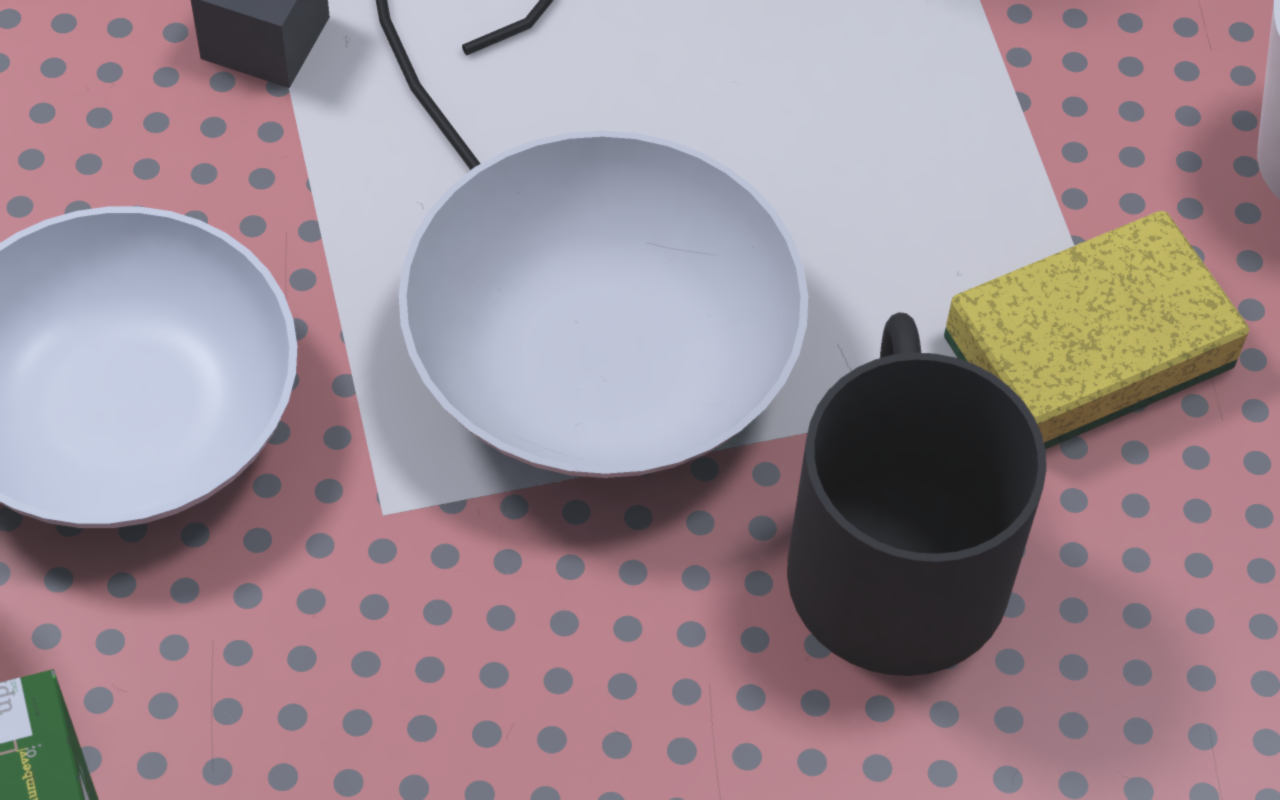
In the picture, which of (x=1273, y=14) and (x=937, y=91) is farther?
(x=937, y=91)

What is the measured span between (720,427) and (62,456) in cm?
25.2

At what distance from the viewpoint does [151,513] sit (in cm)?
102.8

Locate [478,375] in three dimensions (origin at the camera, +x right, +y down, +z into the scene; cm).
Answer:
(-6.3, -1.0, 109.2)

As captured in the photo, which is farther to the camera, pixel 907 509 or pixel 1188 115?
pixel 1188 115

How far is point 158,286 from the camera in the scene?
1.108 metres

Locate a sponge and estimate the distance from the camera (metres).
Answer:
(1100, 327), 1.090 metres

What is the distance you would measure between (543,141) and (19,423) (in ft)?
0.757

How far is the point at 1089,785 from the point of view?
3.351 ft

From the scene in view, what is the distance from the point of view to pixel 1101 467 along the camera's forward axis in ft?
3.579

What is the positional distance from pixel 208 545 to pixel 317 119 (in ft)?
0.665

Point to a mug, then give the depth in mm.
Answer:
(918,492), 1078 mm

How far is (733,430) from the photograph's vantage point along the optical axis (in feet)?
3.419

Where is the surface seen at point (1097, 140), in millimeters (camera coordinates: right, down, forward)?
(191, -108, 1173)

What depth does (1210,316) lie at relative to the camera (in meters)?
1.094

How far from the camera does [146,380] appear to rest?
1094 mm

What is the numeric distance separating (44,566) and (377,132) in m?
0.234

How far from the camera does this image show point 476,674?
1038mm

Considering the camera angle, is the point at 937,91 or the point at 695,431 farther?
the point at 937,91
